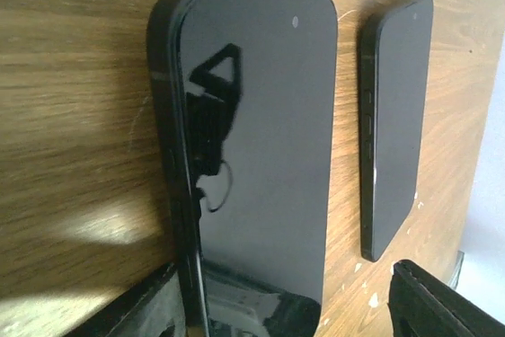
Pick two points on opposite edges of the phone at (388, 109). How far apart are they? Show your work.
Real span ≈ 14.4 cm
Endpoints: (375, 261), (399, 1)
Apparent span = √((399 − 375)² + (261 − 1)²) = 261 px
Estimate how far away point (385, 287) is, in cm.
27.7
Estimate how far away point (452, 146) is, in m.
0.37
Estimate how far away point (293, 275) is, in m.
0.13
